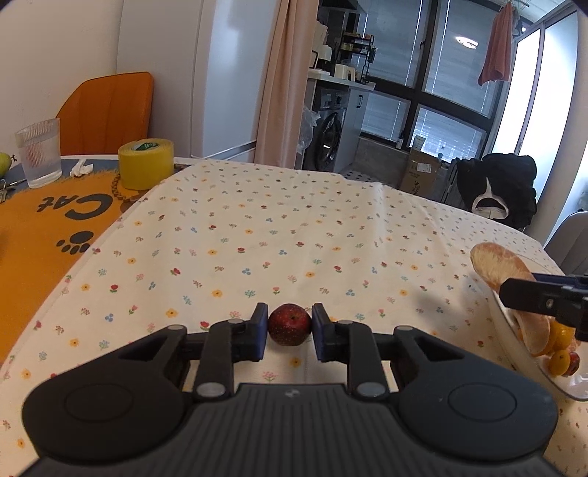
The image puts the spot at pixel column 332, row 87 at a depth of 146.8 cm.
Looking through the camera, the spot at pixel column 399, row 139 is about 241.0 cm away.
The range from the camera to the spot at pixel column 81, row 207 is 26.1 cm.
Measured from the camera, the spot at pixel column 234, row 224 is 27.3 cm away.
